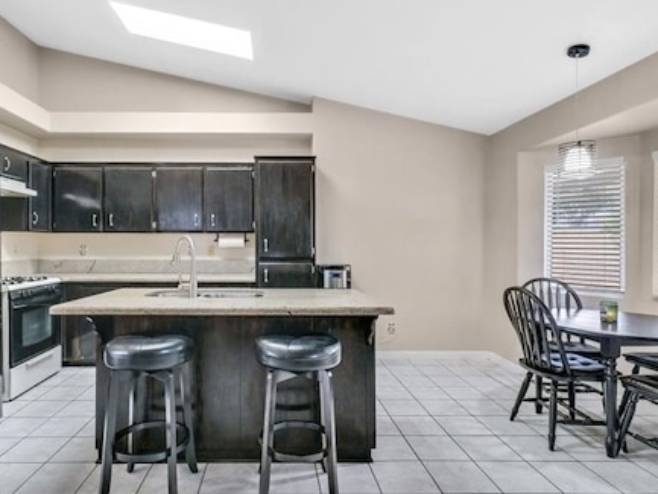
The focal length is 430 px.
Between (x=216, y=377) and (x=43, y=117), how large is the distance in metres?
3.60

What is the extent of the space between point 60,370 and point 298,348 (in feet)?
11.1

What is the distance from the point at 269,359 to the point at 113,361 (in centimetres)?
76

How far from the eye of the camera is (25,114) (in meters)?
3.86

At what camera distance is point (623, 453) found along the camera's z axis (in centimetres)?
287

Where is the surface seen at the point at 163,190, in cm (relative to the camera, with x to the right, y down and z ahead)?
(-187, -63, 461)

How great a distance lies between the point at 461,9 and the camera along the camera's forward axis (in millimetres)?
2773

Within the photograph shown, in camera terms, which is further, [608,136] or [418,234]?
[418,234]

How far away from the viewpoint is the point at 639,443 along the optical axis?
3.06 metres

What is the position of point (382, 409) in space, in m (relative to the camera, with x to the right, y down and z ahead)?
(0.39, 1.27, 3.43)

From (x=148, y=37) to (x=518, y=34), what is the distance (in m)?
3.10

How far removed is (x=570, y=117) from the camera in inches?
152

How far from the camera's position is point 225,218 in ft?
15.4

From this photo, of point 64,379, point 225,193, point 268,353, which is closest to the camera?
point 268,353

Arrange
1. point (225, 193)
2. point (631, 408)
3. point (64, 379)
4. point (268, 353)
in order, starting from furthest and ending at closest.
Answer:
point (225, 193) → point (64, 379) → point (631, 408) → point (268, 353)

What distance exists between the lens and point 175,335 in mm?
2273

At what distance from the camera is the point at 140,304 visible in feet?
7.24

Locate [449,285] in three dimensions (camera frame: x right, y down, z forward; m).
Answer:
(1.30, 0.42, 4.99)

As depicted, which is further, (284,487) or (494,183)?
(494,183)

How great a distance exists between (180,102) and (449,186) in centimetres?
317

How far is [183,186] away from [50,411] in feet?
8.32

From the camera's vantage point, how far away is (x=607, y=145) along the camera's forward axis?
421 cm

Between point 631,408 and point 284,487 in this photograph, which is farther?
point 631,408
